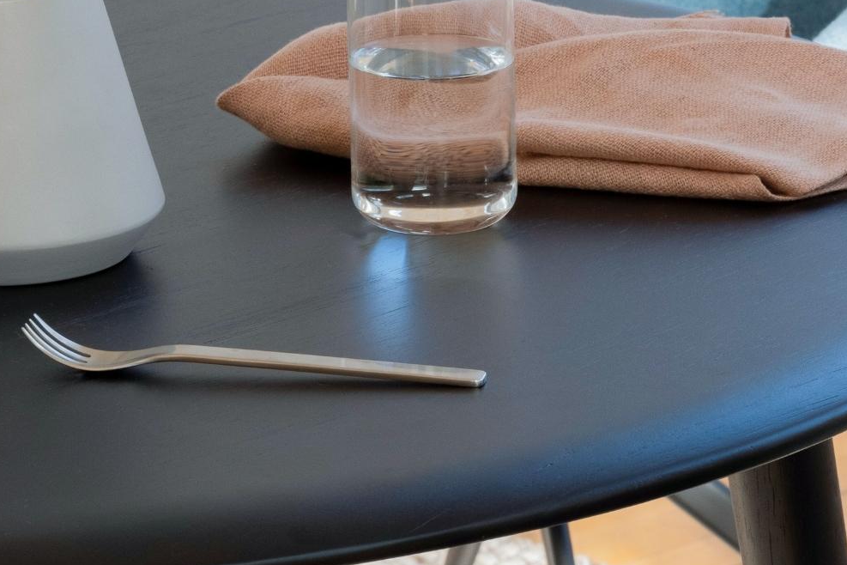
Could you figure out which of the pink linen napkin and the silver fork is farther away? pink linen napkin
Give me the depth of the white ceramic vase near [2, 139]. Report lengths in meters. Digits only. 1.31
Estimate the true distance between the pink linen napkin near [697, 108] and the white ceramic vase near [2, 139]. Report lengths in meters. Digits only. 0.36
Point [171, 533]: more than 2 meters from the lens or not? Nope
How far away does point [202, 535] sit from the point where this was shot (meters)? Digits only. 1.14
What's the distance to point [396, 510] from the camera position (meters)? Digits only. 1.16
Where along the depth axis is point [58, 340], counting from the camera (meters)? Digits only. 1.27
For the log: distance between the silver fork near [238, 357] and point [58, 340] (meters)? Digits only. 0.07
